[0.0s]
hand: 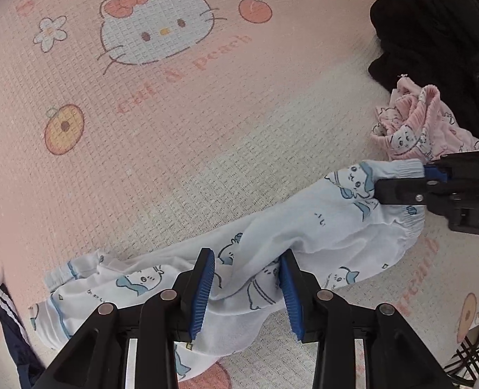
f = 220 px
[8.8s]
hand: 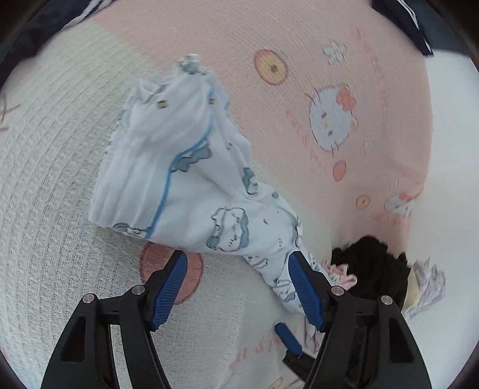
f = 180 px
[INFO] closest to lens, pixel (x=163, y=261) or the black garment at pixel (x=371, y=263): Pixel (x=163, y=261).
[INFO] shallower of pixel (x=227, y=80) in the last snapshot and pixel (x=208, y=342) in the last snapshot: Pixel (x=208, y=342) in the last snapshot.
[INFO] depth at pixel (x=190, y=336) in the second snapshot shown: 5 inches.
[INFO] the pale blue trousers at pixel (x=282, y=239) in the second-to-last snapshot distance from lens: 4 inches.
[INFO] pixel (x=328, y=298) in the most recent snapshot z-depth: 3 inches.
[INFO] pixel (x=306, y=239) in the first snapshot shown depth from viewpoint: 4 inches.
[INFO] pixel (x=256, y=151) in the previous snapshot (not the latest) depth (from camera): 7 inches.
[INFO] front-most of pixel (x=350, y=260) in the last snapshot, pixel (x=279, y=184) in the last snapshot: Pixel (x=279, y=184) in the last snapshot.
